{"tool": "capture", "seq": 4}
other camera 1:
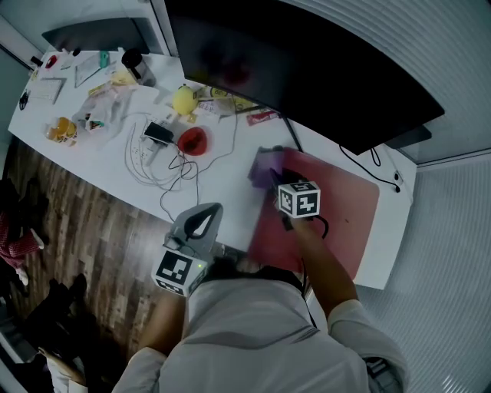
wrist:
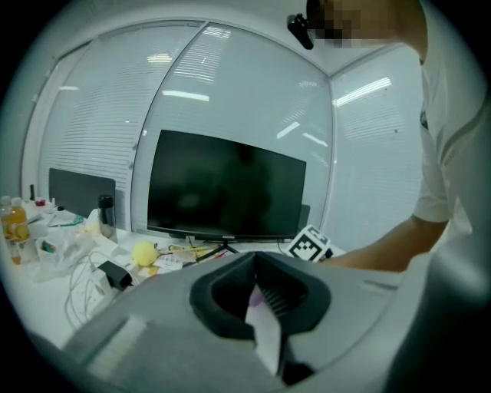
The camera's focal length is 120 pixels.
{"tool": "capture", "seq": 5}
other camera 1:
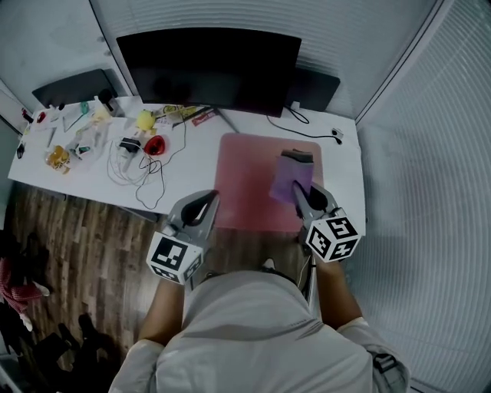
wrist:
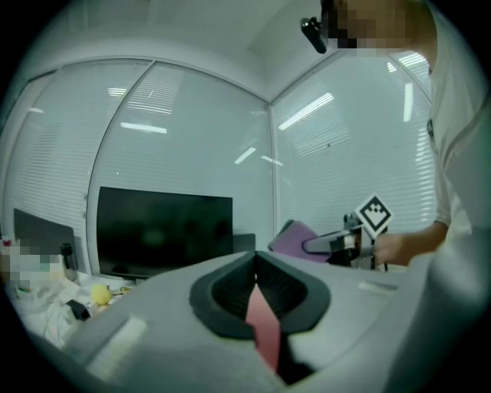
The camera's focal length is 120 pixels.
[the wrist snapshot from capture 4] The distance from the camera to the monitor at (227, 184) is 42.3 cm.
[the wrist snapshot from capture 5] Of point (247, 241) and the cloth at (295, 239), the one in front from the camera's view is the cloth at (295, 239).
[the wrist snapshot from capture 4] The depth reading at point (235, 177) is 43.0 cm.
